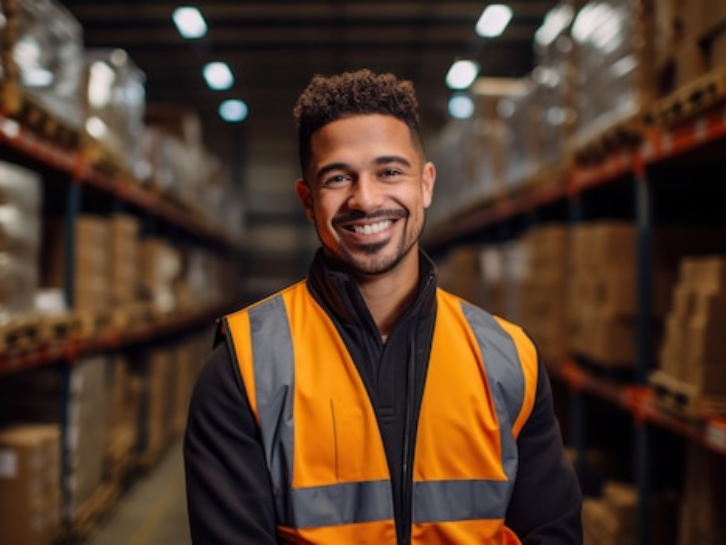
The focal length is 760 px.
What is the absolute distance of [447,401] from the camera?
81.5 inches

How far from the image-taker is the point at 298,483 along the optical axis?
6.37 feet

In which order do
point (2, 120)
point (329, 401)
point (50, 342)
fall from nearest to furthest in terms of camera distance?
point (329, 401)
point (2, 120)
point (50, 342)

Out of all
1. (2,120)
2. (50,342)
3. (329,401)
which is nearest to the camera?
(329,401)

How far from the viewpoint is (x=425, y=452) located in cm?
202

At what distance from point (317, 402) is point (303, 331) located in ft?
0.74

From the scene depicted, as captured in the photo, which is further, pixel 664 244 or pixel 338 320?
pixel 664 244

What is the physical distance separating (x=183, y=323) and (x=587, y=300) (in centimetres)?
601

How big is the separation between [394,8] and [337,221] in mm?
8914

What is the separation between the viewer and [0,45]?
3.73 m

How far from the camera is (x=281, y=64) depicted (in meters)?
12.6

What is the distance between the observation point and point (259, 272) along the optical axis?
16763 millimetres

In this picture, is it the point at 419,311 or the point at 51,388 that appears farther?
the point at 51,388

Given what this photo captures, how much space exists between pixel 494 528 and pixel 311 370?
64cm

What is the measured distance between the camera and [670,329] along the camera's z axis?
3.71m

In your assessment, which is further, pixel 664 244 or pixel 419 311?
pixel 664 244

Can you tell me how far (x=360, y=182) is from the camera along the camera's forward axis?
83.0 inches

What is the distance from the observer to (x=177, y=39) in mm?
11376

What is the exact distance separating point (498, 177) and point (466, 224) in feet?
4.88

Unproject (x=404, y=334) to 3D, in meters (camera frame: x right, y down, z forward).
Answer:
(0.12, 0.18, 2.15)

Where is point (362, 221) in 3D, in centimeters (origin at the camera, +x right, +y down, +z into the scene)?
(0, -14, 212)

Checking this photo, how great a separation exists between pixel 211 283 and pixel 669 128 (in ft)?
28.8

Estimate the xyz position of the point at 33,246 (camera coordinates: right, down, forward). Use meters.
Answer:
(-1.81, -0.14, 4.16)
